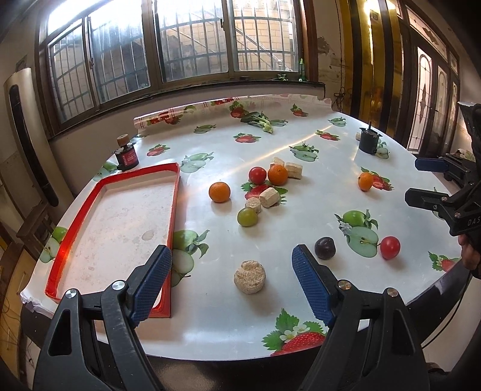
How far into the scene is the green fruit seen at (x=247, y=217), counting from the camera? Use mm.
250 mm

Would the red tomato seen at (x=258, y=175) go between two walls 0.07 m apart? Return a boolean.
True

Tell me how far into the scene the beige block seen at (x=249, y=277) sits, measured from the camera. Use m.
0.17 m

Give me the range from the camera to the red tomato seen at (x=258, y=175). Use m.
0.33 m

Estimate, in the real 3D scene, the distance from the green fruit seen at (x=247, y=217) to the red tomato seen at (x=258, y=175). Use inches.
4 in

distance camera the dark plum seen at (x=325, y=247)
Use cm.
19 cm

